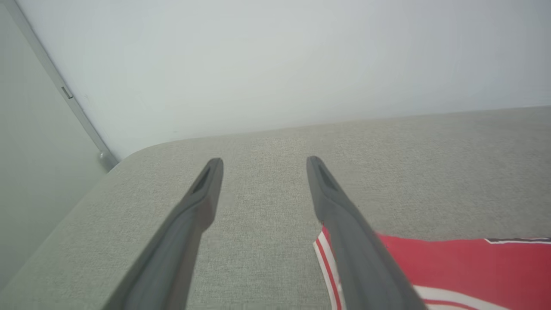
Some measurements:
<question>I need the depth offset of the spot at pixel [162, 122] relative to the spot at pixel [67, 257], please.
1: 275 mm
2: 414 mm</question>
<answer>2</answer>
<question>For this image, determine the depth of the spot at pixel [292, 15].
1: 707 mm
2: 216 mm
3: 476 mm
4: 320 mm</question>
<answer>3</answer>
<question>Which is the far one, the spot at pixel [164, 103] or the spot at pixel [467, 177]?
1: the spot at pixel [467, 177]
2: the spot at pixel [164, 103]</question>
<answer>2</answer>
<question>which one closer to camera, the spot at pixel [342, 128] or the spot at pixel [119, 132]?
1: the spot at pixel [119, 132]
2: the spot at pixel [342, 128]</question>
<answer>2</answer>
